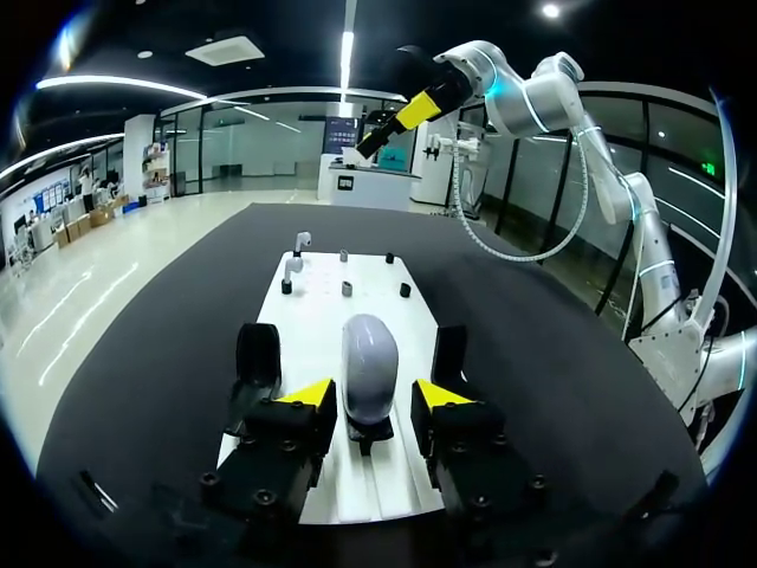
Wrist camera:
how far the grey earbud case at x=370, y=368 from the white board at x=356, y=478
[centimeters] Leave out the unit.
6.3

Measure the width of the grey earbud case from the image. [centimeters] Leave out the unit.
2.2

